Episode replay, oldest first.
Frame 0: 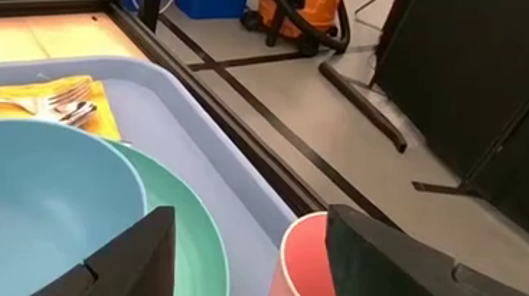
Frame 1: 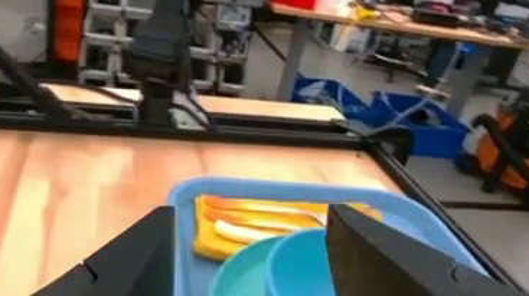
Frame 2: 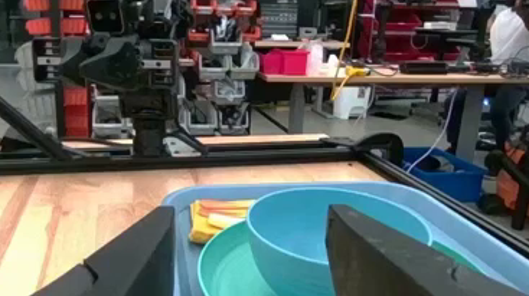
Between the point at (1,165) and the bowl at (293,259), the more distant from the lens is the point at (1,165).
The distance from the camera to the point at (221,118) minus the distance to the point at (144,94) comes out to 176 cm.
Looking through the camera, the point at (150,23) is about 61 cm away.
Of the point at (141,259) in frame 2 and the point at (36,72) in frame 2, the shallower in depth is the point at (141,259) in frame 2.
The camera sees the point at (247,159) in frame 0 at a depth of 43 cm.
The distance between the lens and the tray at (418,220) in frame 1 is 65 cm.
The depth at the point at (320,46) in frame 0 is 300 cm.
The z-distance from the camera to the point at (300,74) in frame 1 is 362 cm.
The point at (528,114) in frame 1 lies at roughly 273 cm from the camera.
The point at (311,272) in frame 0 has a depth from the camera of 28 cm.
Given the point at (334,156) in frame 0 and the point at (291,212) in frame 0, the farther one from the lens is the point at (334,156) in frame 0.
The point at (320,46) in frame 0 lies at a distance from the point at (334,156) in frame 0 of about 113 cm.
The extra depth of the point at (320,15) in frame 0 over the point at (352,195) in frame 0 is 94 cm.
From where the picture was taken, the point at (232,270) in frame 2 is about 44 cm away.
